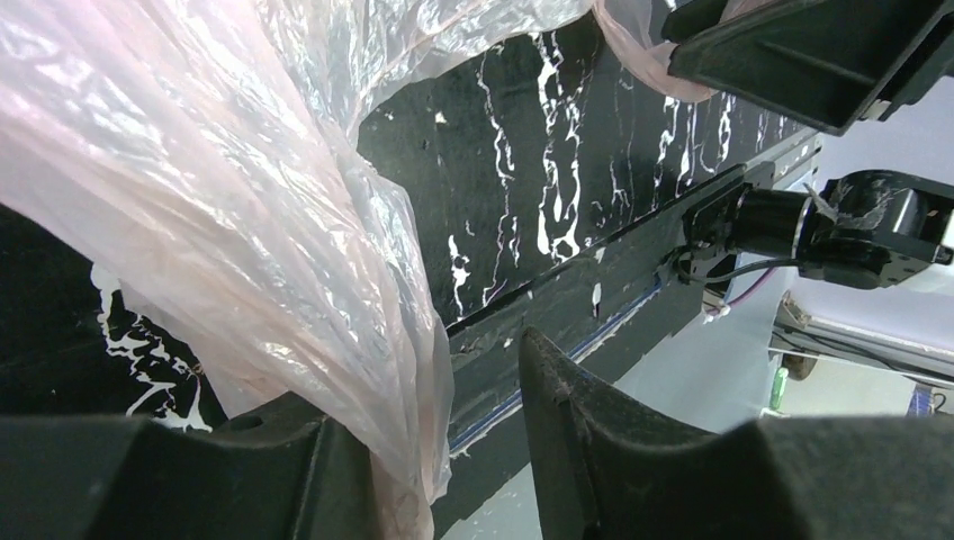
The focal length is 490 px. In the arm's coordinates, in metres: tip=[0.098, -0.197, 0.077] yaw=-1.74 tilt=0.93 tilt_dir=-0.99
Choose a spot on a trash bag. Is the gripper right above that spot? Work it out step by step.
Trash bag: at (187, 106)
Going straight down, the gripper lands at: (347, 283)
Offset right in the picture ≈ -0.057 m
Offset up in the picture ≈ 0.065 m
Picture right, in the arm's axes = (cos(yaw), sin(yaw)) = (cos(-1.74), sin(-1.74)) = (-0.168, -0.986)
Picture up, in the arm's axes = (-sin(yaw), cos(yaw)) = (0.986, -0.168)
Move = offset right × picture right + offset up × picture up = -0.057 × (-0.168, -0.986) + 0.065 × (0.986, -0.168) = (0.074, 0.045) m
Target = tip + move = (0.098, -0.197) + (0.074, 0.045) = (0.172, -0.152) m
Distance to move = √(0.074² + 0.045²) = 0.087 m
Lined up (within 0.02 m)? 0.087 ≥ 0.02, so no
